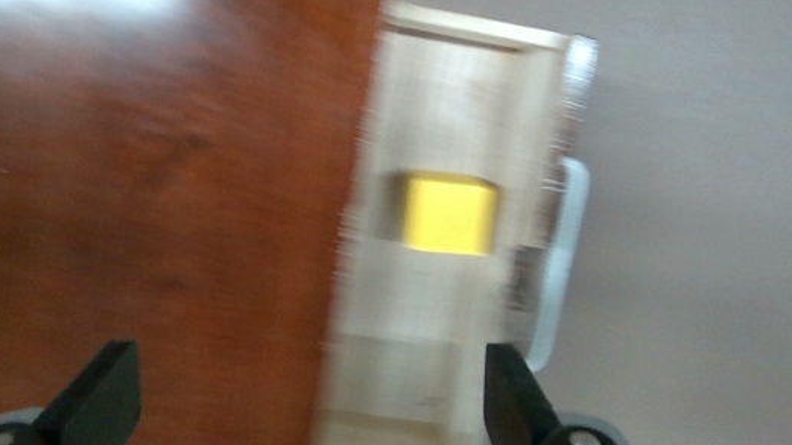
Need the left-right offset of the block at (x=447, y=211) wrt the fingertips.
right 0.078 meters
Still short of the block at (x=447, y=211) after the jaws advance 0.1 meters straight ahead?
yes
